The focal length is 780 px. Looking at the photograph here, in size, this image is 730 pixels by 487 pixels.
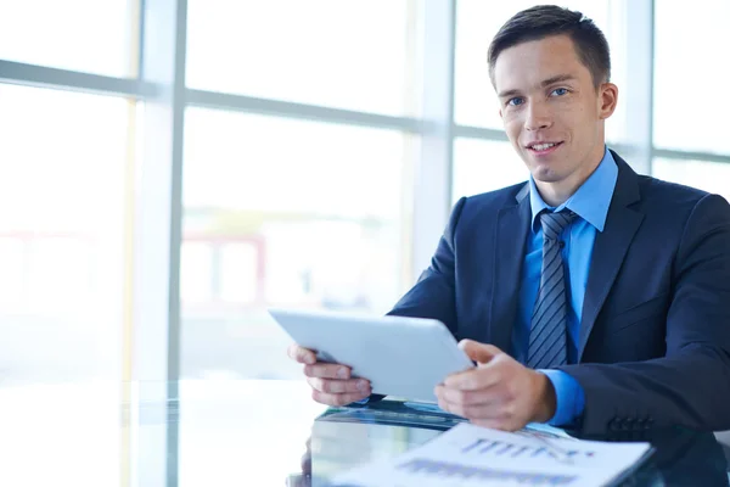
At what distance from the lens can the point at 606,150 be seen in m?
1.97

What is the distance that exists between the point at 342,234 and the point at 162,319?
3.78ft

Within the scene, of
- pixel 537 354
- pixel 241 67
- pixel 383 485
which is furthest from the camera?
pixel 241 67

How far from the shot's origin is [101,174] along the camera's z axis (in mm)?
3316

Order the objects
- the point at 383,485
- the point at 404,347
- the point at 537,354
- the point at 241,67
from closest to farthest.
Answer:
1. the point at 383,485
2. the point at 404,347
3. the point at 537,354
4. the point at 241,67

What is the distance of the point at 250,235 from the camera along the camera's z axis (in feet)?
12.4

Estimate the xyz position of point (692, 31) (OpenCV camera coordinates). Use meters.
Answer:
(2.20, -1.42, 5.20)

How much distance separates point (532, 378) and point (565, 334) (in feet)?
1.94

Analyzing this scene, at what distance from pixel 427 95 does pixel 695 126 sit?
223 cm

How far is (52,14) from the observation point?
3.08 m

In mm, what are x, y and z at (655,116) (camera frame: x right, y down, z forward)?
(1858, -814, 4977)

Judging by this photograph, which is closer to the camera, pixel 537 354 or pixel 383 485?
pixel 383 485

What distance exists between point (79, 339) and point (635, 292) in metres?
2.49

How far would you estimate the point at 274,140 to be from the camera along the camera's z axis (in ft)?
12.3

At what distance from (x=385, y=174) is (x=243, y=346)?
1171 millimetres

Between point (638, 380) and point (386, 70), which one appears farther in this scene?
point (386, 70)

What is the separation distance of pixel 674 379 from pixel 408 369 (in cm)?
50

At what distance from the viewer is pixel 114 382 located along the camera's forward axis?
6.29ft

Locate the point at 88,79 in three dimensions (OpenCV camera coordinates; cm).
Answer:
(-110, -65, 308)

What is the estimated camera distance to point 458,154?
4.24m

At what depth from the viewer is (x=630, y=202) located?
6.03ft

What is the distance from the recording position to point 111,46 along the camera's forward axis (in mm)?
3260

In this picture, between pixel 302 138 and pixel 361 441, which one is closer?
pixel 361 441
